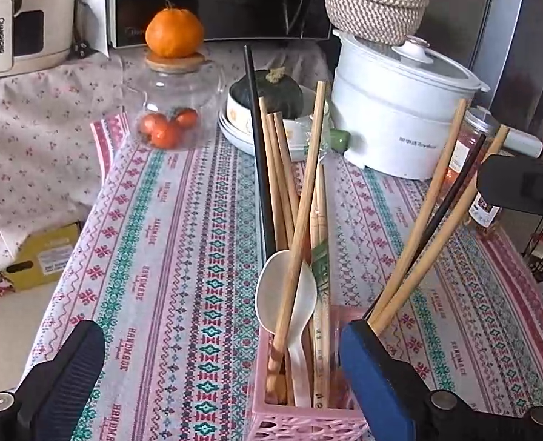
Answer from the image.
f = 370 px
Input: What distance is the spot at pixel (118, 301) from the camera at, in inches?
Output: Its depth is about 12.5 inches.
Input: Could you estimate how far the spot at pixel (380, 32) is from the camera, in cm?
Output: 51.6 centimetres or so.
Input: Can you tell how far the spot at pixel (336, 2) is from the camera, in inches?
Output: 20.3 inches.
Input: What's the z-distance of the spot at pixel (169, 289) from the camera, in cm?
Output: 34.0 centimetres.
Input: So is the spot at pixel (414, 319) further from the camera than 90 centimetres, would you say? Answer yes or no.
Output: No.
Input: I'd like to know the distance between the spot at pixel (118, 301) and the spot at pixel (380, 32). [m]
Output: The distance is about 0.527 metres.
